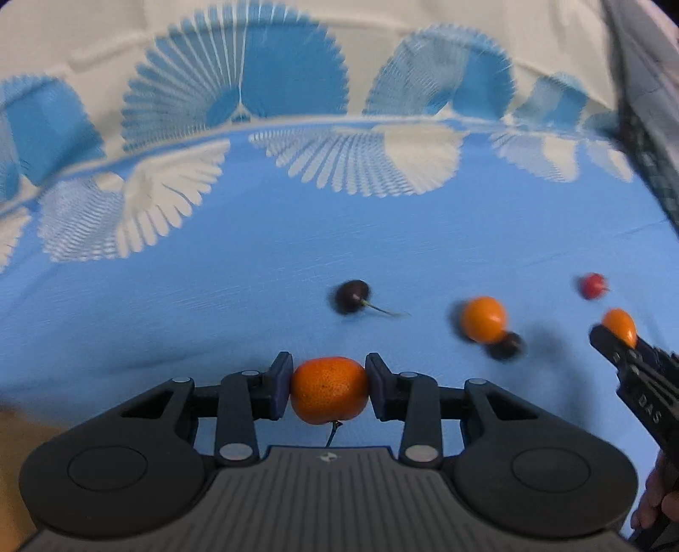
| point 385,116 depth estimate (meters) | 0.38 |
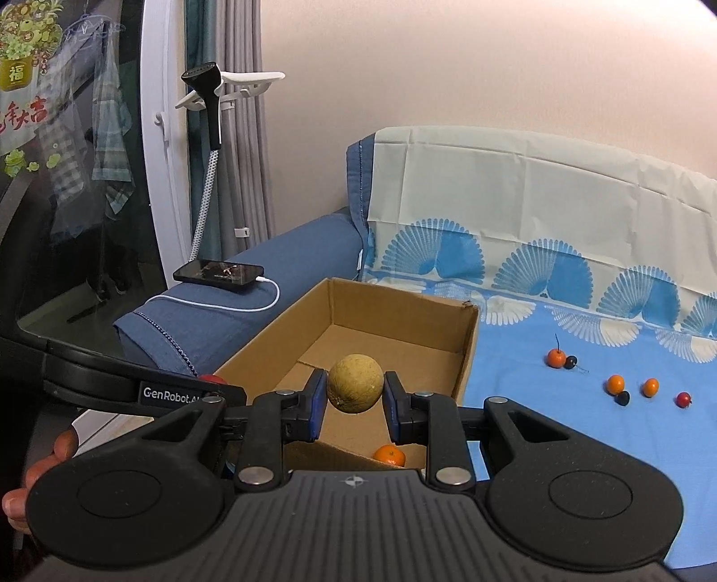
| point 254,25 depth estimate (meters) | 0.88 |
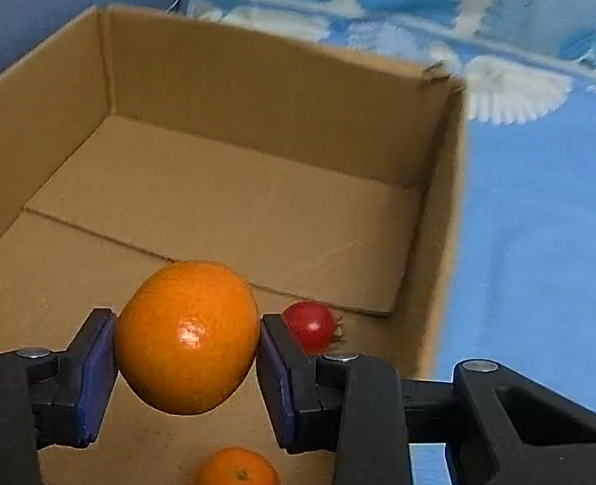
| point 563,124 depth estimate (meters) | 0.61 |
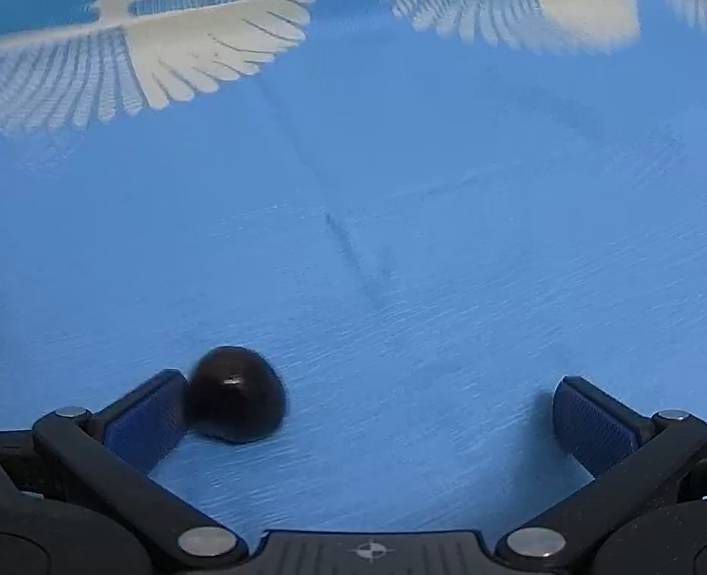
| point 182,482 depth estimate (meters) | 0.13 |
